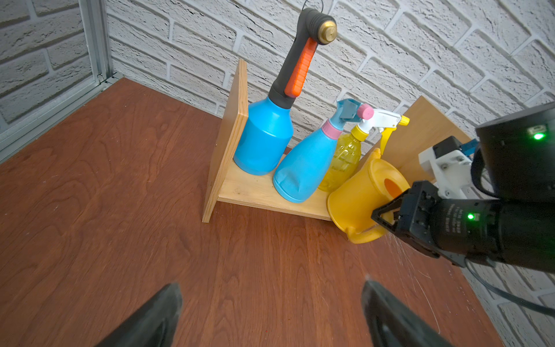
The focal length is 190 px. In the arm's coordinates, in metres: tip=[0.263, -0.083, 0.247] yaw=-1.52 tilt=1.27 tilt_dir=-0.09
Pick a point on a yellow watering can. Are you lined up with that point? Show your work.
Yellow watering can: pixel (378, 183)
Going straight down, the gripper lands at: (194, 346)
Gap right in the image ≈ 0.213 m
Gap up in the image ≈ 0.187 m
Image right, in the arm's axes = (cos(yaw), sin(yaw)) = (cos(-1.52), sin(-1.52)) = (0.051, -0.999)
Image up, in the arm's axes = (-sin(yaw), cos(yaw)) = (0.999, 0.051)
Move = gap right × image right + gap up × image up = 0.213 × (0.051, -0.999) + 0.187 × (0.999, 0.051) = (0.198, -0.203) m
Goal = tip + move = (0.263, -0.083) + (0.198, -0.203) = (0.461, -0.286) m
Distance to move = √(0.198² + (-0.203)²) = 0.284 m
Lined up (within 0.02 m)? 0.284 ≥ 0.02, so no
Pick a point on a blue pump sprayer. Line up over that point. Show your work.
Blue pump sprayer: pixel (301, 170)
Going straight down, the gripper lands at: (194, 346)
Gap right in the image ≈ 0.096 m
Gap up in the image ≈ 0.209 m
Image right, in the arm's axes = (cos(yaw), sin(yaw)) = (cos(-1.52), sin(-1.52)) = (0.051, -0.999)
Image up, in the arm's axes = (-sin(yaw), cos(yaw)) = (0.999, 0.051)
Move = gap right × image right + gap up × image up = 0.096 × (0.051, -0.999) + 0.209 × (0.999, 0.051) = (0.214, -0.085) m
Goal = tip + move = (0.263, -0.083) + (0.214, -0.085) = (0.477, -0.168) m
Distance to move = √(0.214² + (-0.085)²) = 0.230 m
Already lined up (within 0.02 m)? 0.230 ≥ 0.02, so no
